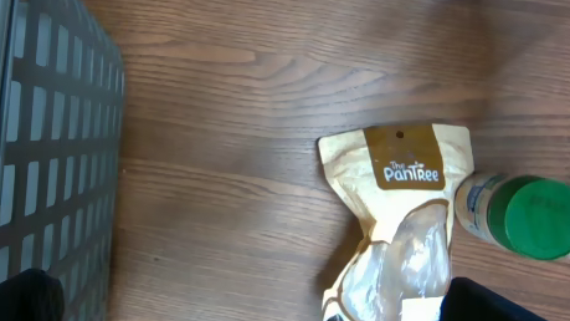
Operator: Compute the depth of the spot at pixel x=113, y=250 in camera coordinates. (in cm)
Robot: Approximately 39.8 centimeters.
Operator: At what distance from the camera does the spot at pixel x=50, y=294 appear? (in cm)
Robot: Approximately 9.1 centimeters.
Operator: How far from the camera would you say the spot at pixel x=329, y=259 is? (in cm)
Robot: Approximately 41.6 centimeters.
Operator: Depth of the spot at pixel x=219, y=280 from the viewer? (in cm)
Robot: Approximately 40.9 centimeters.
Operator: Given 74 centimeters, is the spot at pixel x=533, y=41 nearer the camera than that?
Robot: Yes.
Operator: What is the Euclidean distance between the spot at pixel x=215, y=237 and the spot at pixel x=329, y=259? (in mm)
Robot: Approximately 118 millimeters.
